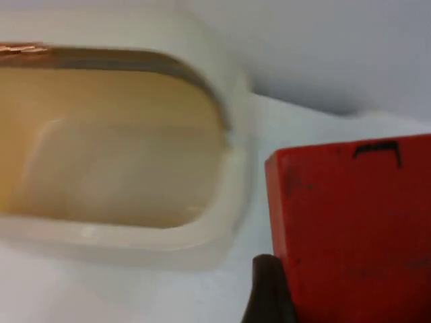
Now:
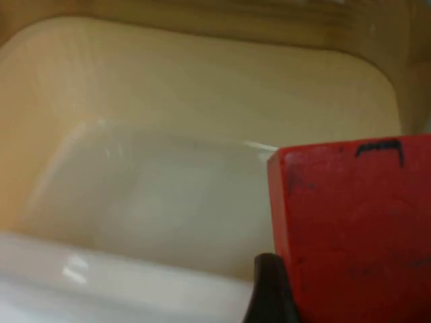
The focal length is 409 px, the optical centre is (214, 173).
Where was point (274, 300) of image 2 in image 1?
on the gripper
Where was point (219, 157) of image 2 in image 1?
[163, 139]
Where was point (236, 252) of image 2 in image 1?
[172, 207]
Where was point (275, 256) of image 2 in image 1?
on the gripper
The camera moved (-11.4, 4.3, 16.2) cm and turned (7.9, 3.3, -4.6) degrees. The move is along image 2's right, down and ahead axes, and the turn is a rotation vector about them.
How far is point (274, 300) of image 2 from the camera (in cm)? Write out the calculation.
Match in image 1: it moves with the camera, so can't triangulate
Depth ≈ 8.8 cm
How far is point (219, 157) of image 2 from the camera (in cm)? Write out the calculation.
Match in image 1: (163, 139)
Lens distortion: small
Corrected for the turn = (163, 139) rotated by (-7.9, -3.3, 4.6) degrees = (140, 190)
Shift in x = 140 - 219 = -79 px
Pixels from centre = 140 - 214 = -74 px
Depth = (focal length * move right - pixels from centre * move ahead) / shift = (409 * (-11.4) - (-74) * 16.2) / (-79) = (-4662.6 - (-1198.8)) / (-79) = -3463.8 / (-79) = 43.8 cm
